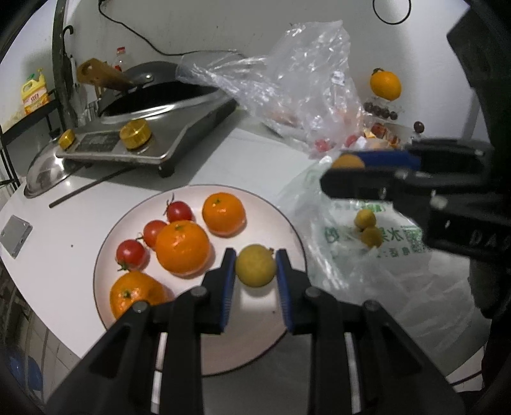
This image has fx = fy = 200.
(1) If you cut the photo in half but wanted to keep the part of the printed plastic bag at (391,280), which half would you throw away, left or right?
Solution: Left.
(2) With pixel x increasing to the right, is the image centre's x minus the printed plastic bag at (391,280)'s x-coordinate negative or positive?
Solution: Negative.
